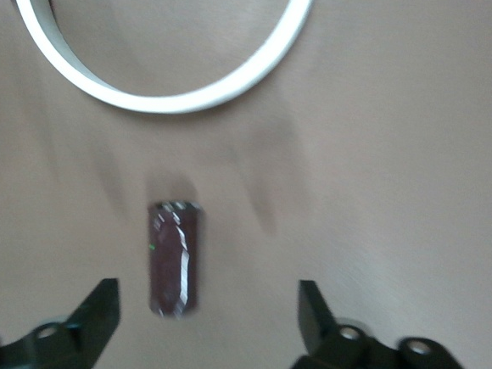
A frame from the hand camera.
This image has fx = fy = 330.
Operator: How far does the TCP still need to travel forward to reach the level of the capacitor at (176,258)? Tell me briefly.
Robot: 2 centimetres from the fingertips.
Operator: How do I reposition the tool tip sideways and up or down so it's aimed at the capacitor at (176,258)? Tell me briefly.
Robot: Shift it 2 centimetres to the left and 1 centimetre up.
